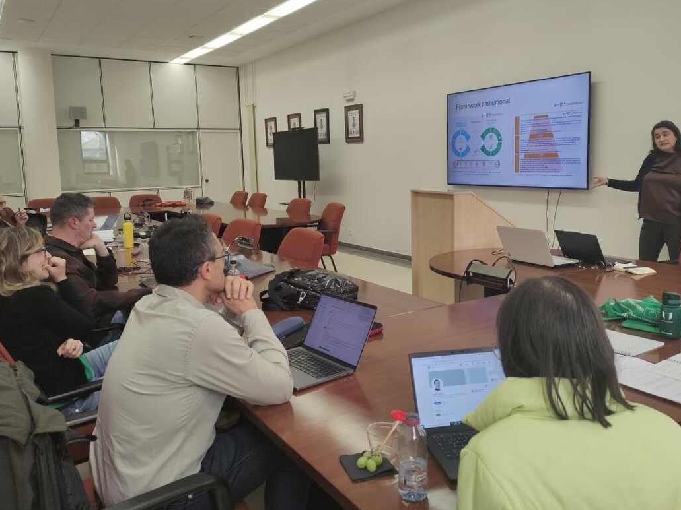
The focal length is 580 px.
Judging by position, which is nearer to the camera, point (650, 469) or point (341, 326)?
point (650, 469)

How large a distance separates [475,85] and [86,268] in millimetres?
4387

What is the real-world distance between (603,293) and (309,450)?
5.89 feet

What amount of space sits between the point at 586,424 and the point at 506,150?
508 cm

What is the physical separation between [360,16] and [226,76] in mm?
4300

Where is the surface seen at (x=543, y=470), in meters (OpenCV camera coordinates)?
(0.31, 0.33, 0.89)

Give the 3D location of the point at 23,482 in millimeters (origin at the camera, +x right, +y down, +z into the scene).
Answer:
(-576, 414, 1049)

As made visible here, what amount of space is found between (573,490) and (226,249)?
8.32 ft

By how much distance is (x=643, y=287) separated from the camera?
270 cm

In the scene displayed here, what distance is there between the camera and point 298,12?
710 cm

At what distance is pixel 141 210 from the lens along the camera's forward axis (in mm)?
6963

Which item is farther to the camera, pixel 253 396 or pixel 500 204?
pixel 500 204

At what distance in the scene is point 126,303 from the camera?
2.83 metres

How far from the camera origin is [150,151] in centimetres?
1053

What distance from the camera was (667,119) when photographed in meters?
4.43

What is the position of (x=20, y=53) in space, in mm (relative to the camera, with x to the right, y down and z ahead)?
(-4880, -3085, 8831)

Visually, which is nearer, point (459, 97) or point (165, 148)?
point (459, 97)

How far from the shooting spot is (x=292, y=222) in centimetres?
566

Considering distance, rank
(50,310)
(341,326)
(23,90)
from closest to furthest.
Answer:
(341,326), (50,310), (23,90)

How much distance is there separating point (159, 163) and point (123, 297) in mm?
8332

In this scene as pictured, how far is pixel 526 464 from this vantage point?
2.94ft

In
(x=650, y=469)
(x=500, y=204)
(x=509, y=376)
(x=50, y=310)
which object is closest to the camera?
(x=650, y=469)

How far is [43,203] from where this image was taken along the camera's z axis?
8131mm
